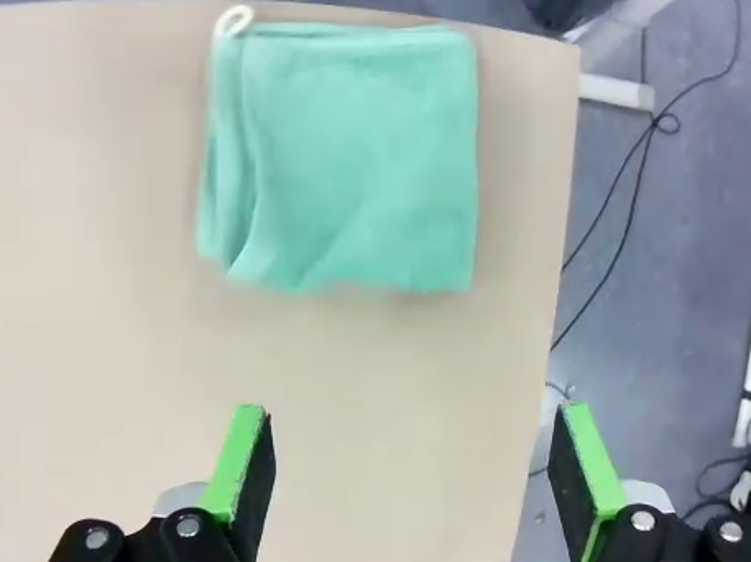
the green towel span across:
17.6cm
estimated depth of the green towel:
36.4cm
